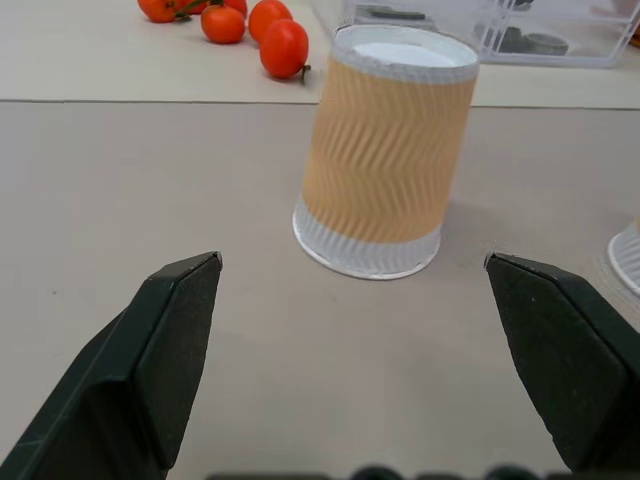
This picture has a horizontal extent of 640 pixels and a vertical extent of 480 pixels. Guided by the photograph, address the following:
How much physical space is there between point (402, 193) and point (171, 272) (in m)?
0.101

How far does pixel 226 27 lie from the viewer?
0.369 m

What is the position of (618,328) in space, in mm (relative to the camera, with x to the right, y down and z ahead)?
(49, 14, 64)

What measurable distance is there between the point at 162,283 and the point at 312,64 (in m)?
0.336

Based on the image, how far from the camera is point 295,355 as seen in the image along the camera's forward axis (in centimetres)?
13.8

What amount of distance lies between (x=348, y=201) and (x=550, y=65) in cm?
39.8

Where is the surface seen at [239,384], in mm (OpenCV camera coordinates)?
(-26, 45, 126)

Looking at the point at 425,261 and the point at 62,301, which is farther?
the point at 425,261

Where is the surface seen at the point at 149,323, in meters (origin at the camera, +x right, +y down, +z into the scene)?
(-0.028, 0.013, 0.065)

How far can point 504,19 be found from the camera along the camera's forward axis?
0.387 metres

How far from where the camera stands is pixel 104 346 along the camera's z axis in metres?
0.062

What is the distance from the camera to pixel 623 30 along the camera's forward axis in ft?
1.356

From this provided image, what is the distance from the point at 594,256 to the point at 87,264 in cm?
23.4

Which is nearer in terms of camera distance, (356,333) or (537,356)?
(537,356)

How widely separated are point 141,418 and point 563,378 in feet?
0.239

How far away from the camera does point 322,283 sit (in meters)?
0.168

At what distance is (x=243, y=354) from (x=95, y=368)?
0.263 feet

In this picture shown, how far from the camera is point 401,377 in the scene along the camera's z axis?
134 mm

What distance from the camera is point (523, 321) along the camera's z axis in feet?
0.279

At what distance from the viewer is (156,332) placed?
0.210ft

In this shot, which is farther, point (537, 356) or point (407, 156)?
point (407, 156)

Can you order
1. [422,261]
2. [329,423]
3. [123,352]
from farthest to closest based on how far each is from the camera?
1. [422,261]
2. [329,423]
3. [123,352]

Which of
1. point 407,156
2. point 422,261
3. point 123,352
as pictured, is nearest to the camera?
point 123,352
